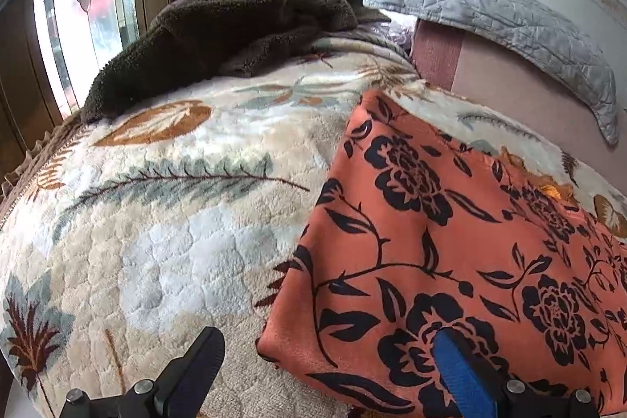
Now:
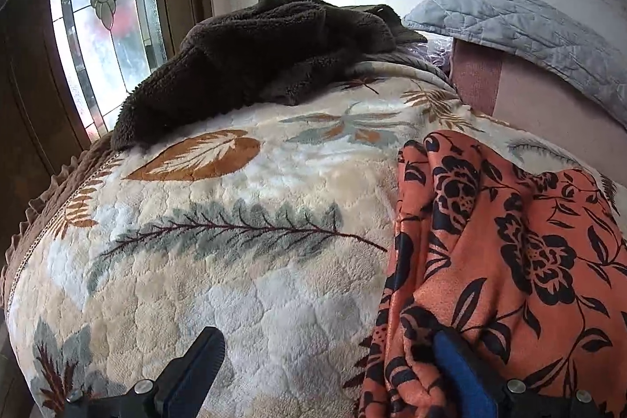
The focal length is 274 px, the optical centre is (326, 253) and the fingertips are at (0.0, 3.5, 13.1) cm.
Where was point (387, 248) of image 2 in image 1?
[310, 188]
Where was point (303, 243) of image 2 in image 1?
[234, 186]
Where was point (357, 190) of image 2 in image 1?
[289, 142]
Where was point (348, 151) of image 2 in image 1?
[287, 112]
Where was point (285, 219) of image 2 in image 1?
[223, 169]
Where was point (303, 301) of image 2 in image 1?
[227, 231]
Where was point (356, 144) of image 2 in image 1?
[297, 107]
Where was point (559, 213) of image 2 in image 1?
[492, 176]
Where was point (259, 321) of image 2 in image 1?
[188, 250]
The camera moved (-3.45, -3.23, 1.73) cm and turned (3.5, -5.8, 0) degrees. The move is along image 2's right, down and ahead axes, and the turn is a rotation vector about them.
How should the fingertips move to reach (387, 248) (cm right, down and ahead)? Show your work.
Match in image 1: (310, 188)
Lens distortion: small
Corrected for the turn = (310, 188) rotated by (-3.5, 5.8, 0) degrees = (338, 206)
Disparity in x = 338 - 387 = -49 px
Pixels from centre = 338 - 326 = 12 px
Depth = (focal length * move right - pixels from centre * move ahead) / disparity = (274 * (-3.45) - 12 * 1.73) / (-49) = (-945.3 - 20.76) / (-49) = -966.06 / (-49) = 19.7 cm
Right of the camera = (x - centre x) * depth / focal length = (387 - 326) * 19.7 / 274 = 4.4 cm
Down from the camera = (y - centre y) * depth / focal length = (248 - 253) * 19.7 / 274 = -0.4 cm
From the fingertips = (right, down, depth) - fingertips = (4.4, -0.4, 19.7) - (0.0, 3.5, 13.1) = (4.4, -3.9, 6.6) cm
Between the fingers? no
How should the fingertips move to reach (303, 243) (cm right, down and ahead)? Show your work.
Match in image 1: (234, 186)
Lens distortion: too large to triangulate
Estimated depth ~ 19.3 cm
Right of the camera = (x - centre x) * depth / focal length = (303 - 326) * 19.3 / 274 = -1.6 cm
Down from the camera = (y - centre y) * depth / focal length = (243 - 253) * 19.3 / 274 = -0.7 cm
From the fingertips = (right, down, depth) - fingertips = (-1.6, -0.7, 19.3) - (0.0, 3.5, 13.1) = (-1.6, -4.2, 6.2) cm
Between the fingers? no
